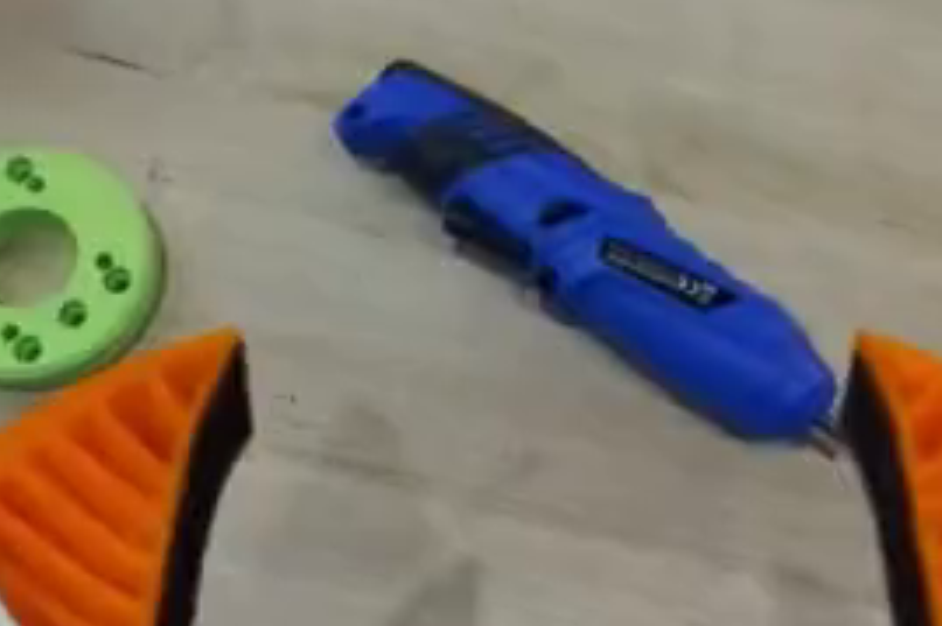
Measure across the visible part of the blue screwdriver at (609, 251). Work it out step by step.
Physical size ~ 5.4 cm
Opposite edges: (560, 316), (649, 199)
Size in pixels = sqrt((649 - 560)**2 + (316 - 199)**2) = 147 px
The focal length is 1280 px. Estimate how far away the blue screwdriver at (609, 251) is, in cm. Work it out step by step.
Depth = focal length * physical size / size in pixels = 1280 * 5.4 / 147 = 47.0 cm
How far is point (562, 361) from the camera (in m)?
0.49
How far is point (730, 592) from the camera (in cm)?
46.4
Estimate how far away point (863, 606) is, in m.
0.47
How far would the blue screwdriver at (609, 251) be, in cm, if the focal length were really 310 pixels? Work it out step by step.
Depth = focal length * physical size / size in pixels = 310 * 5.4 / 147 = 11.4 cm
